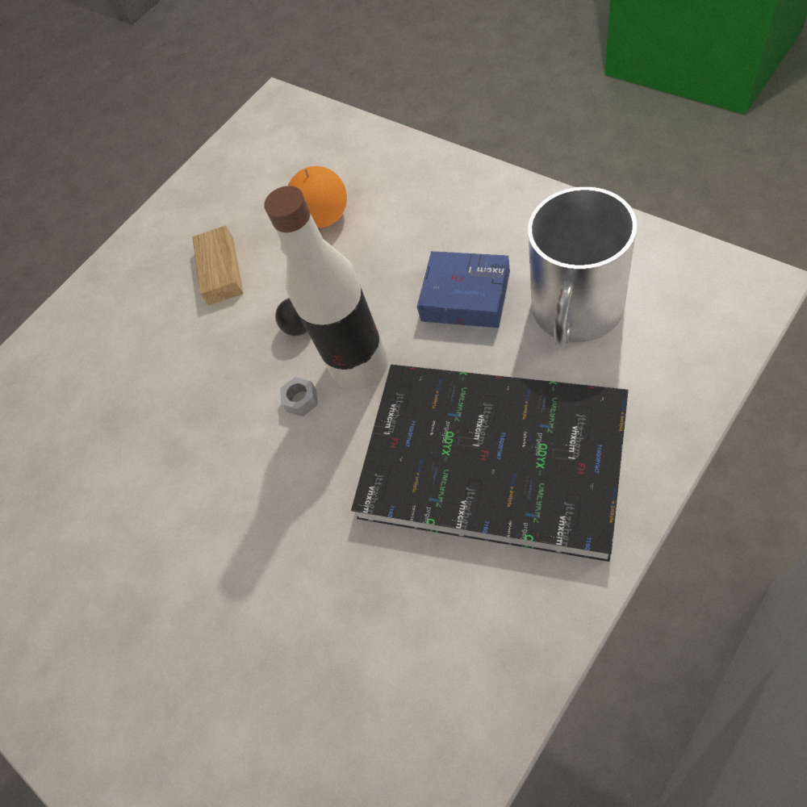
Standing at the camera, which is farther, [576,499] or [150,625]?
[150,625]

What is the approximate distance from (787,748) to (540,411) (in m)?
0.378

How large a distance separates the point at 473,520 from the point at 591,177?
1.521 meters

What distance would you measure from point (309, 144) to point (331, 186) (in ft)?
0.499

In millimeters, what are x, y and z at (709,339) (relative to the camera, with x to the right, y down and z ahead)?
(284, -60, 660)

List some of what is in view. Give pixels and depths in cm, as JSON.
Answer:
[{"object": "book", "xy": [496, 460], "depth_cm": 61.8}, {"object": "block", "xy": [217, 265], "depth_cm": 78.9}]

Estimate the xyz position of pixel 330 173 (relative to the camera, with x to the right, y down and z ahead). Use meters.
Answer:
(-0.080, -0.251, 0.777)

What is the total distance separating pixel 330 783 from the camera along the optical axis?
1.780 ft

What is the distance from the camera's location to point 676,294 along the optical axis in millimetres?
689

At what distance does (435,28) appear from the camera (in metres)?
2.294

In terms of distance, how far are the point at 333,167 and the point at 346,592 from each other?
1.690ft

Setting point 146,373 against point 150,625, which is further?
point 146,373

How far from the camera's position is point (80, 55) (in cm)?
260.2

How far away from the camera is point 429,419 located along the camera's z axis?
649mm

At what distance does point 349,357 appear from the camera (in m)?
0.652

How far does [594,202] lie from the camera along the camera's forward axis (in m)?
0.636

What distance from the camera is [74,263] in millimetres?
2088

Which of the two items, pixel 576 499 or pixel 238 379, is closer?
pixel 576 499
